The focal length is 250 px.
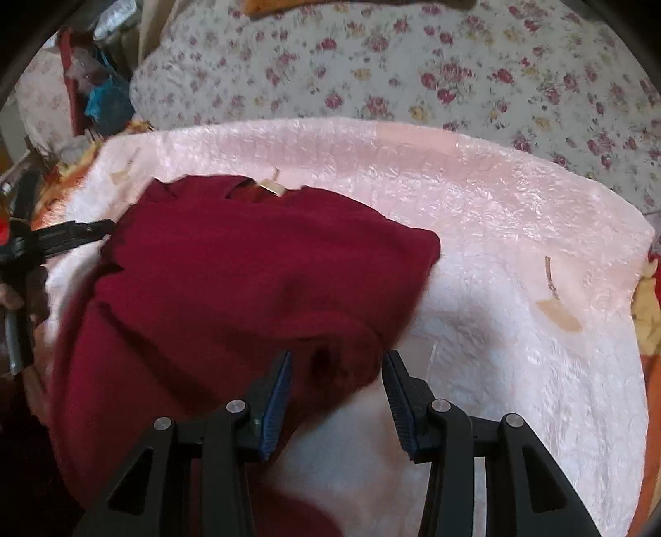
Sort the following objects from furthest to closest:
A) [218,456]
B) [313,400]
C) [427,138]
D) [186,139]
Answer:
[186,139] > [427,138] > [313,400] > [218,456]

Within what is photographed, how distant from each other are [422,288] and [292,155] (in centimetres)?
26.0

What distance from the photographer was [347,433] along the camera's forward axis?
13.1cm

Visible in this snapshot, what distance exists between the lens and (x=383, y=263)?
0.177m

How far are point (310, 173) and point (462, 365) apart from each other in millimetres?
292

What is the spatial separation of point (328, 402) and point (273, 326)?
0.055m

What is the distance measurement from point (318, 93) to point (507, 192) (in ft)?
0.947

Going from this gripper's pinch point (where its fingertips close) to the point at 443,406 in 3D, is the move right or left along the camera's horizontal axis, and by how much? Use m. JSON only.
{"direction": "right", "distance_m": 0.036}

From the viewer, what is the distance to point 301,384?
0.128 metres

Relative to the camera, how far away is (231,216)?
235 mm

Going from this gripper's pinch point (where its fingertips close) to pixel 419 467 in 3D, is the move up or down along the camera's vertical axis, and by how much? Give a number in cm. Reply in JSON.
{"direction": "down", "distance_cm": 6.5}

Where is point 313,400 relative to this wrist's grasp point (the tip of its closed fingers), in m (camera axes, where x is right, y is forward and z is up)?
(-0.012, 0.003, -0.023)

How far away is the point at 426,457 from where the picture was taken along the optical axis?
6.3 cm

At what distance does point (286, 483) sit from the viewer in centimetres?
11.3

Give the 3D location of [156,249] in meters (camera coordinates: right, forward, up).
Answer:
(-0.174, 0.206, 0.042)

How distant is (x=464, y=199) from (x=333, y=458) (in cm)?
28.7

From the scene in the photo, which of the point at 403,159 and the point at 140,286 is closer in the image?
the point at 140,286

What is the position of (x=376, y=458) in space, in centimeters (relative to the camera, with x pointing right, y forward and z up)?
(2.5, 12.0, -9.4)

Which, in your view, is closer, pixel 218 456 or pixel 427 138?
pixel 218 456

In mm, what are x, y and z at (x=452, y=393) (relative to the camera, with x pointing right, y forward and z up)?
(77, 143, -65)

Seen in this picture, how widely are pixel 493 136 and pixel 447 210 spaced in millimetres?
125

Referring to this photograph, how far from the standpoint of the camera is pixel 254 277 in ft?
0.548

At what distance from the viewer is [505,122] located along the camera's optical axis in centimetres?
21.1

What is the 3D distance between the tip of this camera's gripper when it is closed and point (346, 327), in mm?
22

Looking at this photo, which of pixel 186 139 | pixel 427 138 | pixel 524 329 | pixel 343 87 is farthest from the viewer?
pixel 186 139

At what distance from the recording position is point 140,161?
1.206 feet

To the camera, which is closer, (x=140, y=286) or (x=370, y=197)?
(x=140, y=286)
